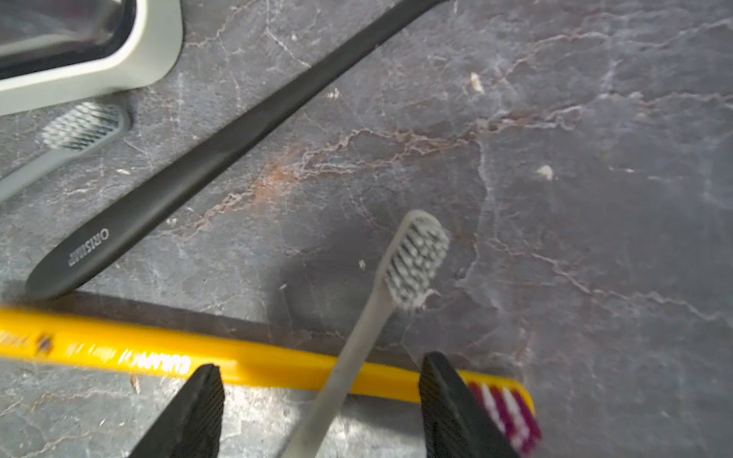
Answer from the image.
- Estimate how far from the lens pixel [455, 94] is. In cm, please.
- 10.8 centimetres
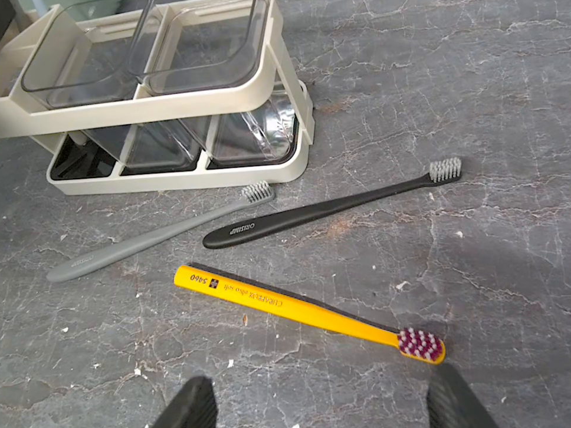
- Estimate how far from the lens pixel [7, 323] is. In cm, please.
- 32.3 centimetres
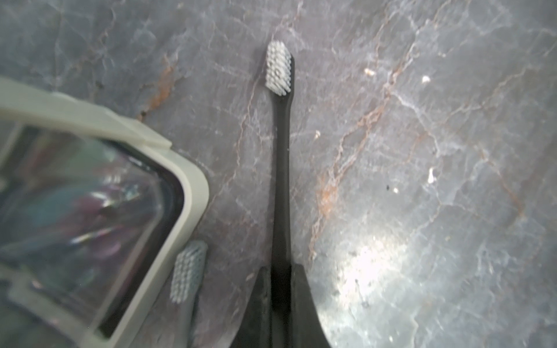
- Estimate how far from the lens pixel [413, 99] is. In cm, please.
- 10.2 centimetres
